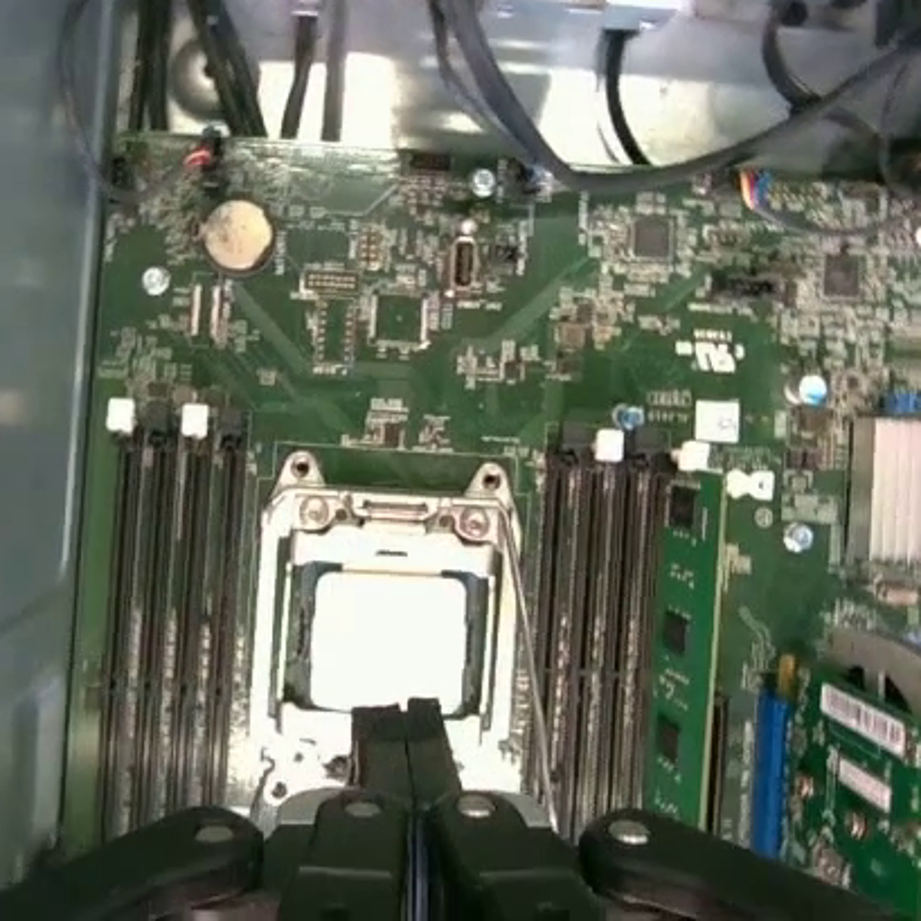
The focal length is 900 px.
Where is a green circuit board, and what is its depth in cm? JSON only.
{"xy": [665, 314], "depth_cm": 26.5}
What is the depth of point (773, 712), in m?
0.254
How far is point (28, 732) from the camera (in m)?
0.235
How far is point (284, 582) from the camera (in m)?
0.258
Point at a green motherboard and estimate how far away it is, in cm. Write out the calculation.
Pixel: (672, 386)
Endpoints: (558, 820), (607, 200)
Apparent span = √((607 - 558)² + (820 - 200)²) = 622 px
Physical span ≈ 18.2 cm
Distance = focal length · physical span / apparent span = 900 · 18.2 / 622 = 26.3 cm
